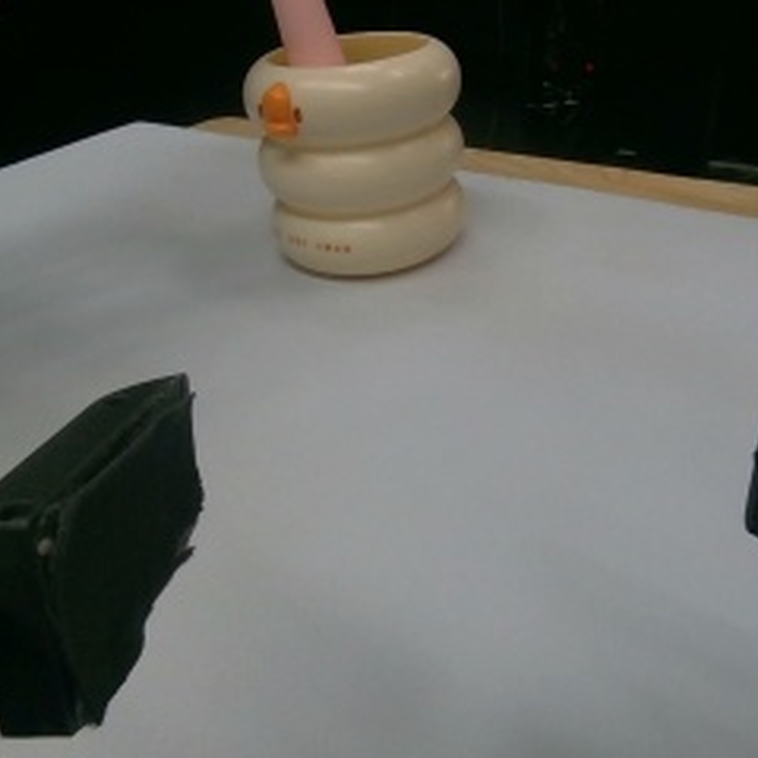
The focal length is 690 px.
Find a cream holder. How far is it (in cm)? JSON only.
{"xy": [364, 140], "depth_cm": 30.2}
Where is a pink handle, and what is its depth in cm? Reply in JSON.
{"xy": [307, 36], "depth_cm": 30.4}
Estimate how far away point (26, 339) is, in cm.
32.5
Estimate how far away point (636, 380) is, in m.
0.256
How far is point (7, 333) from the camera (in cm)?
33.1
